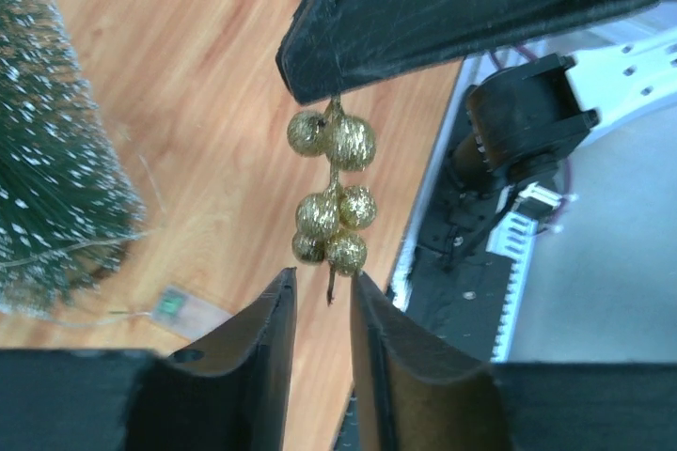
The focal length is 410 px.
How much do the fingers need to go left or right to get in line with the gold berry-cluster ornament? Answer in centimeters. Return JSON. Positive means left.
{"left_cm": -0.5}

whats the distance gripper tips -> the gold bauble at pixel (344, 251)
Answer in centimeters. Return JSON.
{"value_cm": 3.3}

